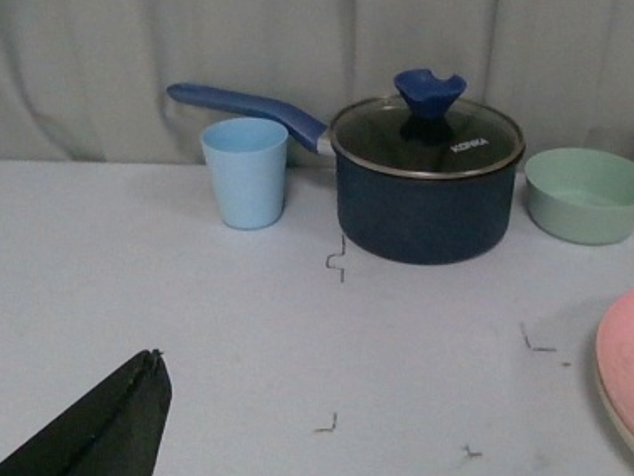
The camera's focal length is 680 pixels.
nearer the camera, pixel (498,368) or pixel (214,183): pixel (498,368)
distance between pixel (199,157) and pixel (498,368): 41 cm
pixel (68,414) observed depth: 9 cm
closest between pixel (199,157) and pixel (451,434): pixel (451,434)
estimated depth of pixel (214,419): 44 cm
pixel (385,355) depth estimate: 48 cm
